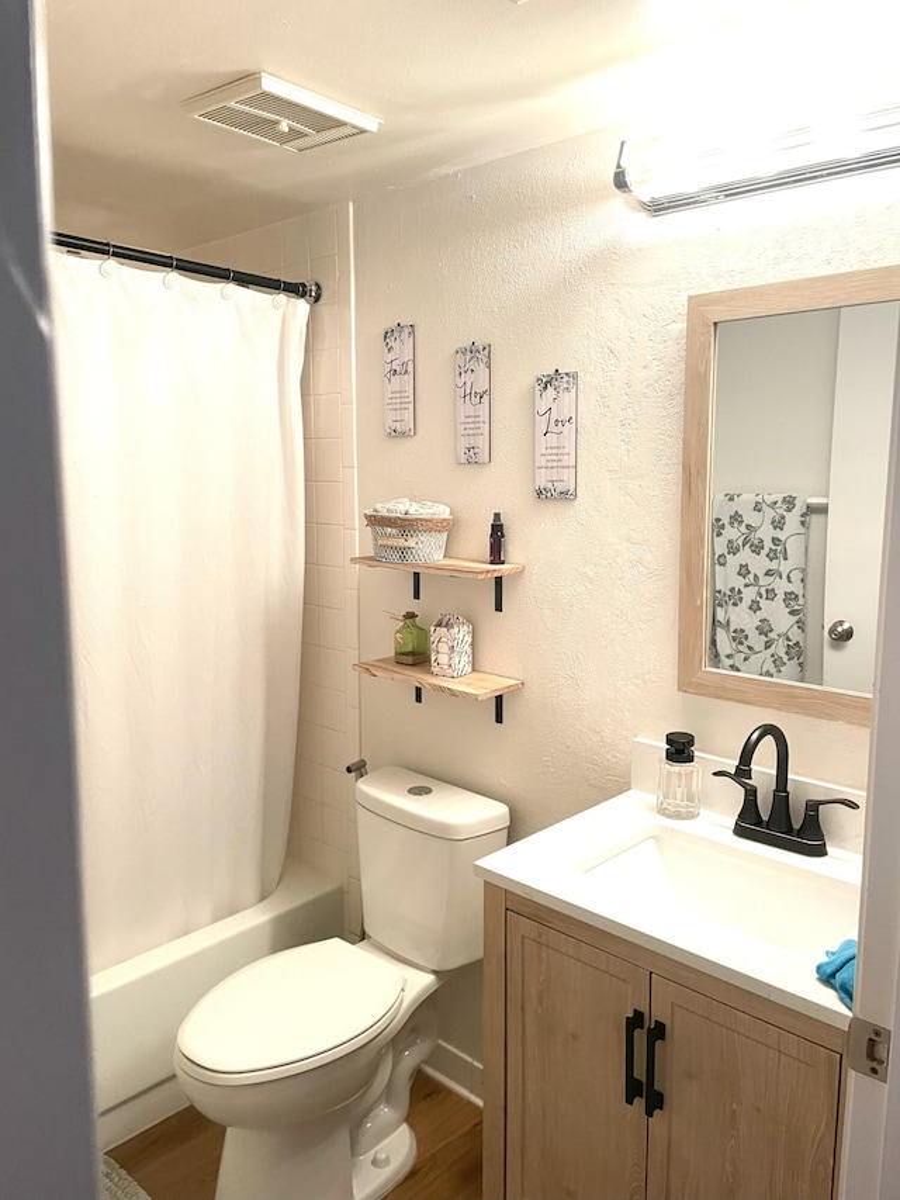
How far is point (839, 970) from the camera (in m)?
1.326
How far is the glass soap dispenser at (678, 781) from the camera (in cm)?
185.6
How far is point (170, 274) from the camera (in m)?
2.211
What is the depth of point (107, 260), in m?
2.098
